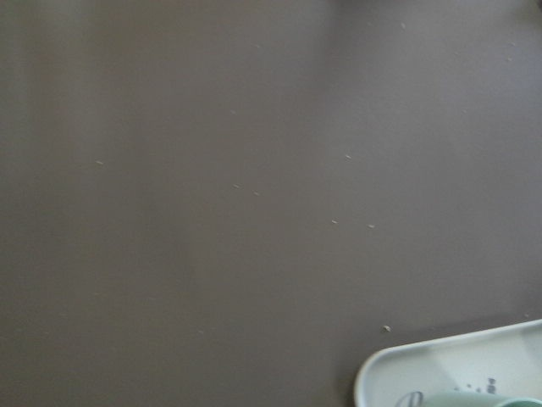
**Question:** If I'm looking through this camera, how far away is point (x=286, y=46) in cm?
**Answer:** 36.1

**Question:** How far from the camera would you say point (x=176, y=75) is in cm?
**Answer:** 34.2

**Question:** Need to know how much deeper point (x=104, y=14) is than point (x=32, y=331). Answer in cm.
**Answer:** 6.7

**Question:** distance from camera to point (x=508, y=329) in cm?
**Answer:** 31.4

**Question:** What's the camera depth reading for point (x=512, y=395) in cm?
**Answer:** 30.5

